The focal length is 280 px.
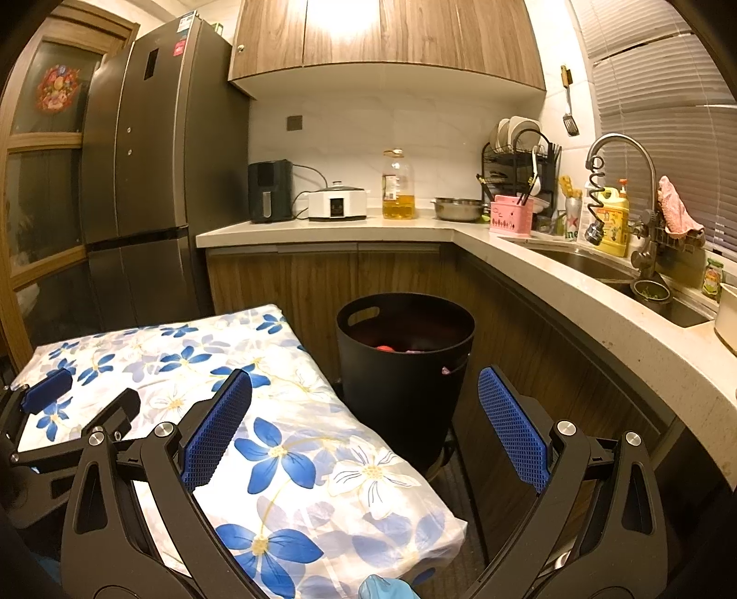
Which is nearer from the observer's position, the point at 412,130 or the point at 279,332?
the point at 279,332

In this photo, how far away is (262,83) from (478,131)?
1.163 metres

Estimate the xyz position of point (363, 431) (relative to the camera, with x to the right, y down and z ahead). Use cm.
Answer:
(-0.2, 17.0, 31.5)

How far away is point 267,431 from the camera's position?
28.9 centimetres

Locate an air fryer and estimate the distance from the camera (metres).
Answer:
(270, 191), 1.167 metres

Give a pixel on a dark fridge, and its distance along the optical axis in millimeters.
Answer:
[152, 184], 748 millimeters

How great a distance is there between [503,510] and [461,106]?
68.69 inches

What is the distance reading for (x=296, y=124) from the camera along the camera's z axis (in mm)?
1292

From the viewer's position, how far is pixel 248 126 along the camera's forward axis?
1261mm

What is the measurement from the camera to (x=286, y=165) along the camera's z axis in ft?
3.980

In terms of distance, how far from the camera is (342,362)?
41.7 cm

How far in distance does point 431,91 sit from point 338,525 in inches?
66.94

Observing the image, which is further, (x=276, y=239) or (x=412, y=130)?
(x=412, y=130)

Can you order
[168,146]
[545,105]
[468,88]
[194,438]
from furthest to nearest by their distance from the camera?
1. [468,88]
2. [545,105]
3. [168,146]
4. [194,438]

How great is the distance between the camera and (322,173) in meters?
1.380

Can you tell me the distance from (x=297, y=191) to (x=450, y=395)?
131.8 cm

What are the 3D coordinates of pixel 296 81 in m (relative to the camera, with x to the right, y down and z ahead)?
(-0.335, -1.031, 1.056)

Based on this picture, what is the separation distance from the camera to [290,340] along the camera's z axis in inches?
20.72

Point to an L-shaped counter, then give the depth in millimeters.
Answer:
(323, 228), 932 millimeters

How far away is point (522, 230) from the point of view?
2.656 ft

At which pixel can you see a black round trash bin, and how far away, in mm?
(406, 369), 341 mm
